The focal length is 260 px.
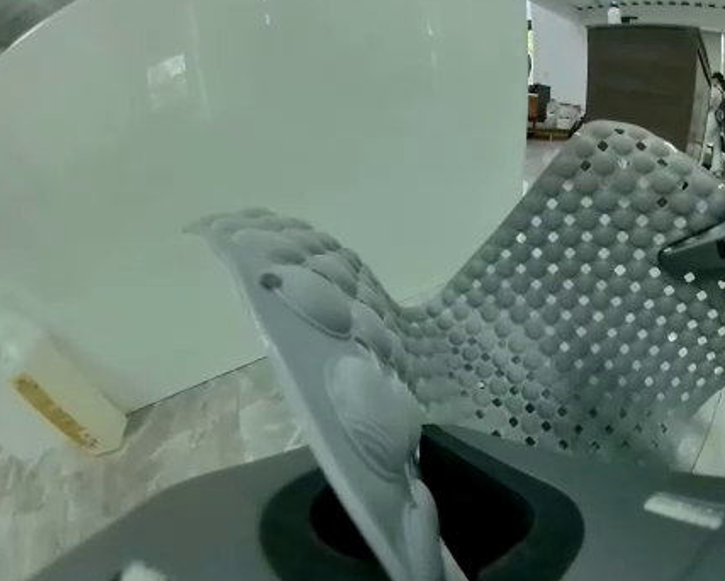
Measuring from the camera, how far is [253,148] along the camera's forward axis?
27.2 centimetres

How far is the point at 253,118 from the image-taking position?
0.839ft

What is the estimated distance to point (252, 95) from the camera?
0.795ft

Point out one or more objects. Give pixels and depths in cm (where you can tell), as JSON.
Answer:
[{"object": "bottle", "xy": [53, 393]}, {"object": "mat", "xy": [590, 310]}, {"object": "white bathtub", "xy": [213, 121], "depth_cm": 24.3}]

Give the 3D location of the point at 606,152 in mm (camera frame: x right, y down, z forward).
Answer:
(223, -138, 157)

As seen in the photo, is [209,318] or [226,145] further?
[209,318]

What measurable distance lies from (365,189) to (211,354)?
336 mm

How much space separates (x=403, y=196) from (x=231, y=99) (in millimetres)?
248

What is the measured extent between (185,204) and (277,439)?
0.30 m

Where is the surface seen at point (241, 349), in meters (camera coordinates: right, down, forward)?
(-0.192, 0.090, 0.395)

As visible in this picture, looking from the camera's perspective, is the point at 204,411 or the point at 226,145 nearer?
the point at 226,145

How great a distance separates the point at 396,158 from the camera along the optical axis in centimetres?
32.8

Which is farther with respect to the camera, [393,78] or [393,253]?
[393,253]

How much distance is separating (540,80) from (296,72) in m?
6.88

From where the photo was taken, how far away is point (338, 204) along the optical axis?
1.107 feet

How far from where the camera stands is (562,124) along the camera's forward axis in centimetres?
344.5

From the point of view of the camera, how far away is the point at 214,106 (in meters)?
0.24

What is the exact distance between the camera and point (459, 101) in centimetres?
30.6
